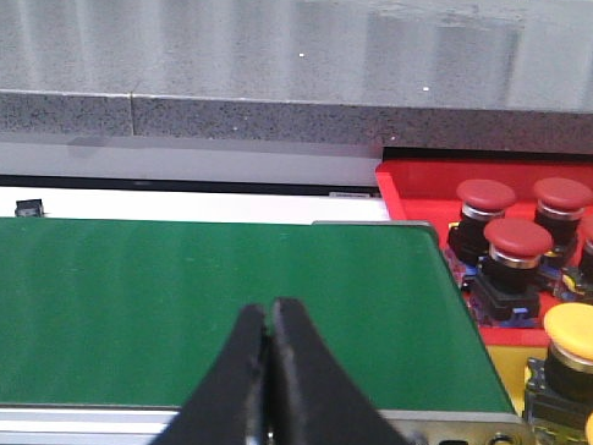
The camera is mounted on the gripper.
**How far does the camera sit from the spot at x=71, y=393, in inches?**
About 9.9 in

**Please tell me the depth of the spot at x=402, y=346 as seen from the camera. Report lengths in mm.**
About 287 mm

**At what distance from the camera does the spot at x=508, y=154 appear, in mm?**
About 548 mm

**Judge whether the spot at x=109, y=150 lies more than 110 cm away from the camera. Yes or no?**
No

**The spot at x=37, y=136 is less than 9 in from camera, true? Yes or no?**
No

